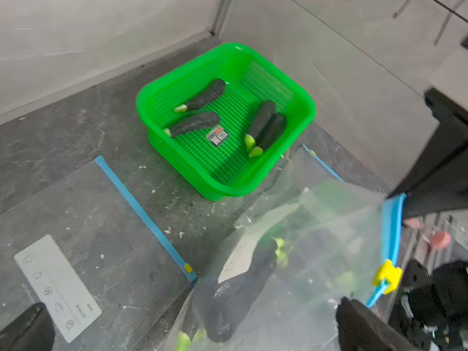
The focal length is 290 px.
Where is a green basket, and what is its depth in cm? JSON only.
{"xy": [220, 170], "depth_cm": 60.7}
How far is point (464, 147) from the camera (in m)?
0.183
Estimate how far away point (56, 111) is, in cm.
57.8
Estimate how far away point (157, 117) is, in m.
0.603
